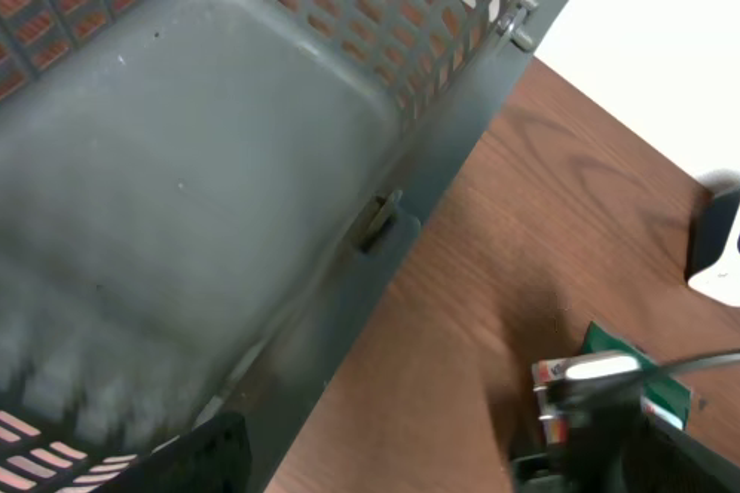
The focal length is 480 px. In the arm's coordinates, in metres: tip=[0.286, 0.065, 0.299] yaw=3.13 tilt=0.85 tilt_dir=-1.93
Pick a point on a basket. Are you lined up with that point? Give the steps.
Basket: at (183, 128)
Spot straight below the gripper: (286, 432)
Gap right in the image ≈ -0.105 m
Gap up in the image ≈ 0.228 m
Image right, in the arm's axes = (cos(yaw), sin(yaw)) = (cos(3.13), sin(3.13)) = (-1.000, 0.012)
Image up, in the arm's axes = (-sin(yaw), cos(yaw)) = (-0.012, -1.000)
Move = gap right × image right + gap up × image up = -0.105 × (-1.000, 0.012) + 0.228 × (-0.012, -1.000) = (0.102, -0.229) m
Target = tip + move = (0.286, 0.065) + (0.102, -0.229) = (0.388, -0.164) m
Distance to move = √(0.102² + (-0.229)²) = 0.251 m
Lined up (within 0.02 m)? 0.251 ≥ 0.02, so no
